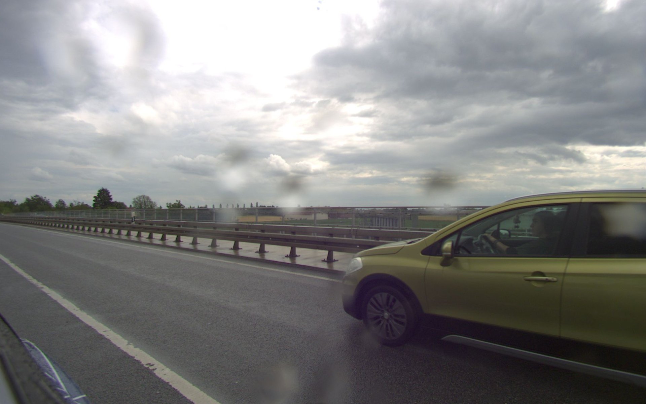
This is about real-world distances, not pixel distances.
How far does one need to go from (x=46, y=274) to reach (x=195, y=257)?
3.43 m

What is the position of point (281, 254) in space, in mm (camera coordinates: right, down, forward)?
(-1051, 1482, 9618)

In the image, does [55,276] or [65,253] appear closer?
[55,276]

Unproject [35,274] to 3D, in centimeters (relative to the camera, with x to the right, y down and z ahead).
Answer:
(-646, 164, 768)

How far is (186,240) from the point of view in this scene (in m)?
14.3

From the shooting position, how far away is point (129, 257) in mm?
10098

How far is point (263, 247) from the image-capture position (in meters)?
11.3

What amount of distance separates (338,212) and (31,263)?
9.20m

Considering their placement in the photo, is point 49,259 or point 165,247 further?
point 165,247

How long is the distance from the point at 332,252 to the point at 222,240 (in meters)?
4.32

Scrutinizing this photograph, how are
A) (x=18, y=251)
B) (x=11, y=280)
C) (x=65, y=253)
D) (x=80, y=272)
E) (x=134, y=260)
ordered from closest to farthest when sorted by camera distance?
(x=11, y=280)
(x=80, y=272)
(x=134, y=260)
(x=65, y=253)
(x=18, y=251)

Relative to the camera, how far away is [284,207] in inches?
547

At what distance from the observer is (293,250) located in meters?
10.2

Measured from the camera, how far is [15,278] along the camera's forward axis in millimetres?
7163

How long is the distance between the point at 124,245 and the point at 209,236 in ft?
15.5

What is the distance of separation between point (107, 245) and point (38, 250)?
2.16m

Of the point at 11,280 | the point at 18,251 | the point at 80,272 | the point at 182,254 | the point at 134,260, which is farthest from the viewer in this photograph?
the point at 18,251

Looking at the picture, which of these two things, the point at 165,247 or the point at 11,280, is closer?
the point at 11,280

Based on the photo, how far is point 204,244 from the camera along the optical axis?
12447 millimetres

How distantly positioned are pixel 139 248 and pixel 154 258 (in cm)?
280

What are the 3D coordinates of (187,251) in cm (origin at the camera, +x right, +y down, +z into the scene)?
(-426, 162, 1099)

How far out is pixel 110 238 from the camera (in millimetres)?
16477

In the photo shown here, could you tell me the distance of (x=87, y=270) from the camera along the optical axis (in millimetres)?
8132
